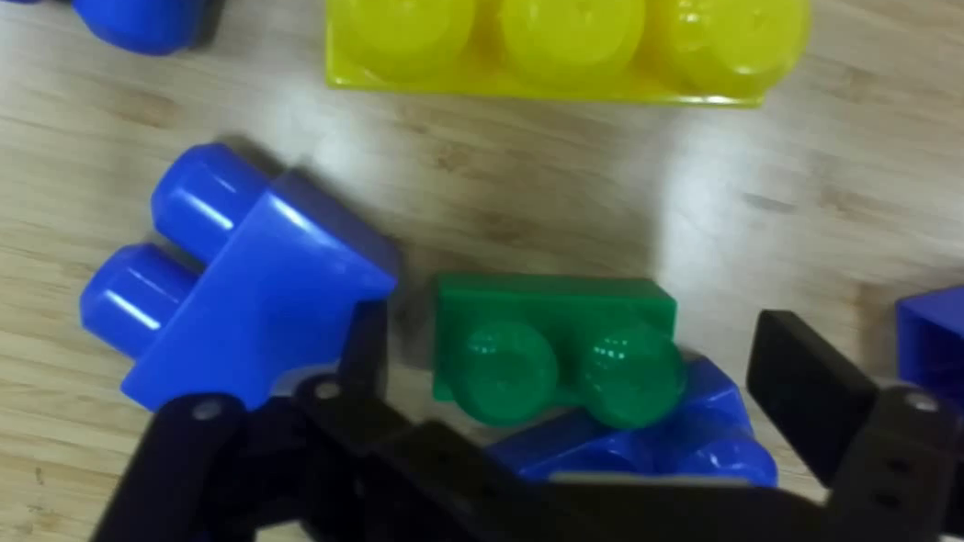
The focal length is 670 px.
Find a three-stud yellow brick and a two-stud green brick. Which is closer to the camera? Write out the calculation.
Three-stud yellow brick: pixel (572, 16), depth ≈ 11.8 cm
Two-stud green brick: pixel (554, 310), depth ≈ 16.9 cm
Comparison: 11.8 < 16.9
Closer to the camera: three-stud yellow brick
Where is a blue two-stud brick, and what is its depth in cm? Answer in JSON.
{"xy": [260, 299], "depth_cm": 15.5}
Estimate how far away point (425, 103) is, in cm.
17.7
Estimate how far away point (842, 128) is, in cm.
18.5
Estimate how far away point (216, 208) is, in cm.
15.2
